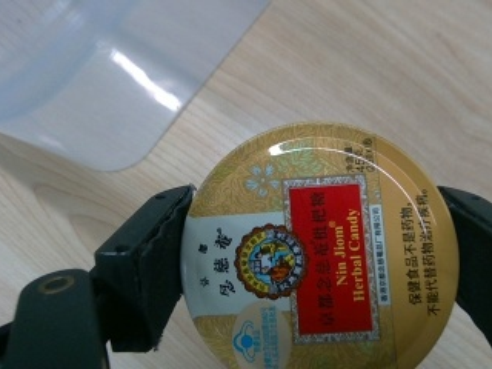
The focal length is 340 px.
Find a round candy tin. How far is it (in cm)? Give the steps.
Location: (322, 252)
Endpoints: (183, 246), (455, 246)
Apparent span = 455 - 183 = 272 px
Physical span ≈ 6.0 cm
Distance from the camera = focal length · physical span / apparent span = 340 · 6.0 / 272 = 7.5 cm
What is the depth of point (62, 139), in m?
0.194
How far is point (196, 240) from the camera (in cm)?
7.5
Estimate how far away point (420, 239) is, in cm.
7.2
